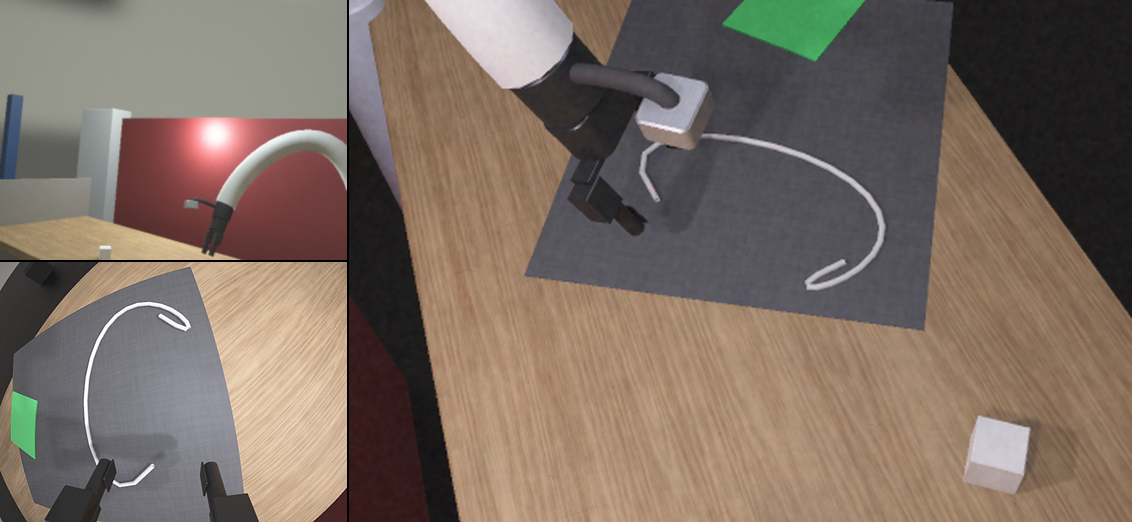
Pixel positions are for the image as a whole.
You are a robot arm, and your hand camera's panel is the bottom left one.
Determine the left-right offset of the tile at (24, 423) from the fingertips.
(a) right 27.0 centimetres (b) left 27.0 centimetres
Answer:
b
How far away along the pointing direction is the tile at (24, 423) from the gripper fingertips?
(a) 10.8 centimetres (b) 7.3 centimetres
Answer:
a
